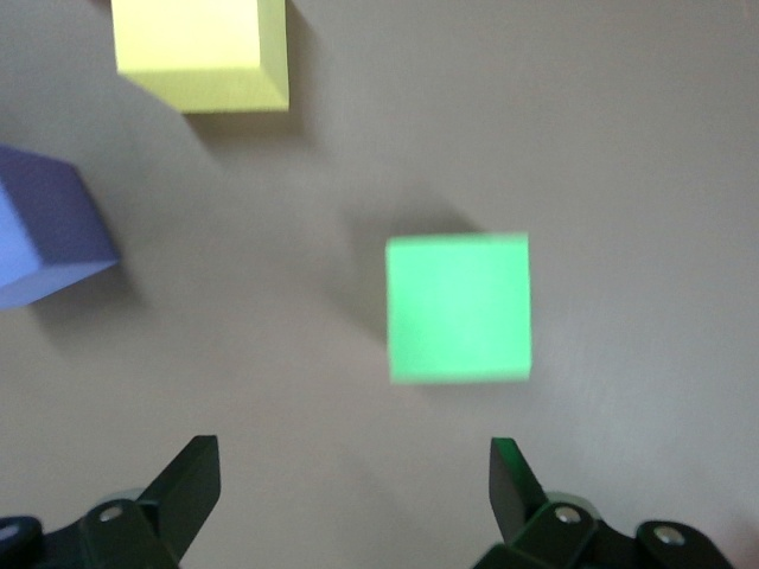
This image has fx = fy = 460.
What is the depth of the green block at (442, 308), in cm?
19.9
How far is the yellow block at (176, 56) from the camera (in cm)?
20.6
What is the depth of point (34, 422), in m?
0.264
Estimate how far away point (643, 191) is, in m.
0.253
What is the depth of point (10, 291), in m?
0.213
